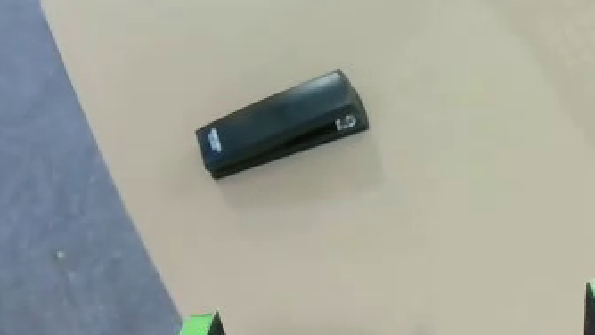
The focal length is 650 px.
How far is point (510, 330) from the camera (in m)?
0.424
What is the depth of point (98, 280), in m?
1.352
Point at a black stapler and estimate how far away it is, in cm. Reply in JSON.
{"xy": [321, 111], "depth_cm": 42.6}
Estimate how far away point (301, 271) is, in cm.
44.3
